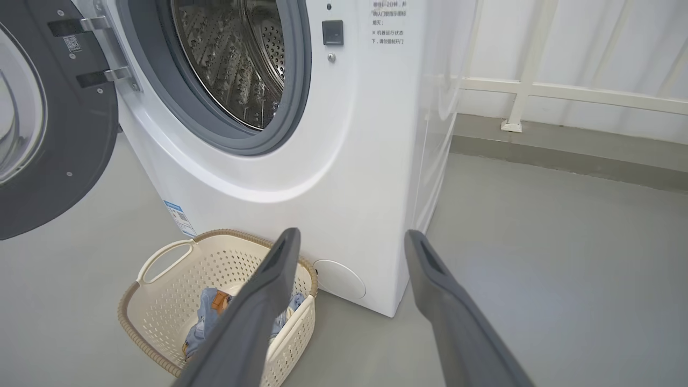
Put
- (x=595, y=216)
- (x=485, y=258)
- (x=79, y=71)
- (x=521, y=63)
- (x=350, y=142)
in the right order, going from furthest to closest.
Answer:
1. (x=521, y=63)
2. (x=595, y=216)
3. (x=485, y=258)
4. (x=79, y=71)
5. (x=350, y=142)

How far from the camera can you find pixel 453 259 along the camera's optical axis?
0.59m

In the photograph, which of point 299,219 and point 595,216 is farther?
point 595,216

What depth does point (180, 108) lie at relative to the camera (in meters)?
0.43

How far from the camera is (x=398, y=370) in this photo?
1.371ft

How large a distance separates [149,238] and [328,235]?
0.57 metres

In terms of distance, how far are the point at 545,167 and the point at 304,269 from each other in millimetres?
890

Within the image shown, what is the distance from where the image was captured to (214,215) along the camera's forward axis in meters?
0.55

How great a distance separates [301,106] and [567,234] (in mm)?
709

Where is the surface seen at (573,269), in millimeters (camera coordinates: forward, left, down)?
(554, -492, 168)

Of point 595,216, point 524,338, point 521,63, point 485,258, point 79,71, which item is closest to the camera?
point 79,71

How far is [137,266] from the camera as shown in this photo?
0.62 m

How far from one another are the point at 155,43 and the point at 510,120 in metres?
1.03

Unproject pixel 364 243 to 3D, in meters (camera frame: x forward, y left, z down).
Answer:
(0.384, -0.031, 0.076)

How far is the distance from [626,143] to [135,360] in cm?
145.3

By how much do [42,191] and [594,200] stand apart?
1.24 meters

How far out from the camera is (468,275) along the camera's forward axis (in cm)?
55.9

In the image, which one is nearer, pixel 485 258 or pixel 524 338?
pixel 524 338

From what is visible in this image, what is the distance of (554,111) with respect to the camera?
98.8 centimetres

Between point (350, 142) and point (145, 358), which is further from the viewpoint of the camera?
point (145, 358)

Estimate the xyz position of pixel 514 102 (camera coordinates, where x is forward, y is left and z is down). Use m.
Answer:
(0.903, -0.585, -0.300)

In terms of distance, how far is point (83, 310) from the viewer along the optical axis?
1.725ft

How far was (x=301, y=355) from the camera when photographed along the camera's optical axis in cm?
43.9
